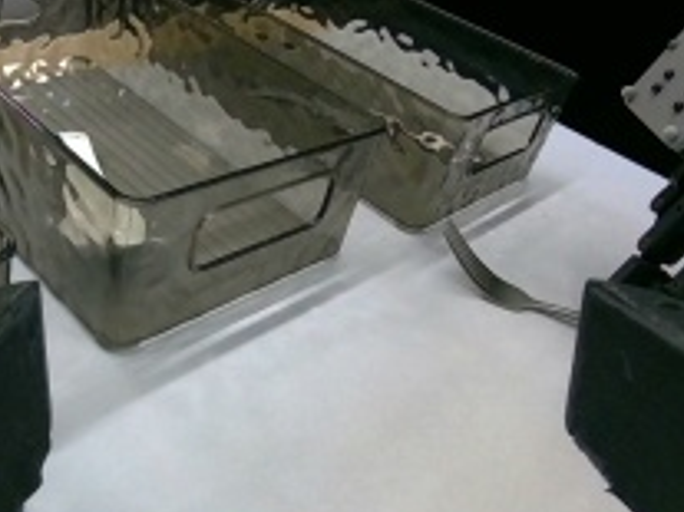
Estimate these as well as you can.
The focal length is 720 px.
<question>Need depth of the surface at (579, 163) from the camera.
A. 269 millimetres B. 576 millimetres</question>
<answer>B</answer>
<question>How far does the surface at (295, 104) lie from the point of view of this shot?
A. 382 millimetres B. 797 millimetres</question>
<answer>A</answer>
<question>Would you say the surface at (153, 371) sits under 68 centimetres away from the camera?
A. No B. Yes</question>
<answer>B</answer>
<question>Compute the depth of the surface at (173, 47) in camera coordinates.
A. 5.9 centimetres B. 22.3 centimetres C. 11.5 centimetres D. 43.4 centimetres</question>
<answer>D</answer>
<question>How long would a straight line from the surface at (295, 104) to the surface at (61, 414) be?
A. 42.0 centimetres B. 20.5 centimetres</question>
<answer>B</answer>
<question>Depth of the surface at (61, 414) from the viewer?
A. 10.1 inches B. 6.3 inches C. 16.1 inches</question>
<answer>A</answer>
